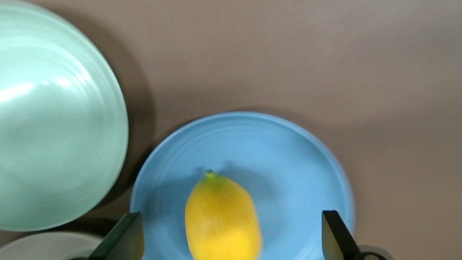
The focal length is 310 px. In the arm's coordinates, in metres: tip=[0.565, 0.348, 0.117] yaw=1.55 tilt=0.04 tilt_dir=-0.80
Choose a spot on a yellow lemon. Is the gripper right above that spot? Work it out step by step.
Yellow lemon: at (221, 226)
Going straight down, the gripper lands at: (244, 150)
Offset right in the picture ≈ -0.015 m
Offset up in the picture ≈ -0.044 m
Picture right, in the arm's axes = (cos(yaw), sin(yaw)) = (cos(1.55), sin(1.55)) = (0.021, 1.000)
Picture up, in the arm's axes = (-sin(yaw), cos(yaw)) = (-1.000, 0.021)
Move = offset right · picture right + offset up · picture up = -0.015 · (0.021, 1.000) + (-0.044) · (-1.000, 0.021) = (0.044, -0.016) m
New position = tip + move = (0.565, 0.348) + (0.044, -0.016) = (0.609, 0.332) m
Length of the move = √(0.044² + (-0.016)²) = 0.047 m
Lined up (within 0.02 m)? 0.047 ≥ 0.02, so no
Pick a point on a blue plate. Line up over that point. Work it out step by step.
Blue plate: at (307, 166)
Going straight down, the gripper lands at: (244, 150)
Offset right in the picture ≈ 0.059 m
Offset up in the picture ≈ -0.015 m
Picture right, in the arm's axes = (cos(yaw), sin(yaw)) = (cos(1.55), sin(1.55)) = (0.021, 1.000)
Picture up, in the arm's axes = (-sin(yaw), cos(yaw)) = (-1.000, 0.021)
Move = offset right · picture right + offset up · picture up = 0.059 · (0.021, 1.000) + (-0.015) · (-1.000, 0.021) = (0.016, 0.059) m
New position = tip + move = (0.565, 0.348) + (0.016, 0.059) = (0.581, 0.407) m
Length of the move = √(0.016² + 0.059²) = 0.061 m
Lined up already (within 0.02 m)? 0.061 ≥ 0.02, so no
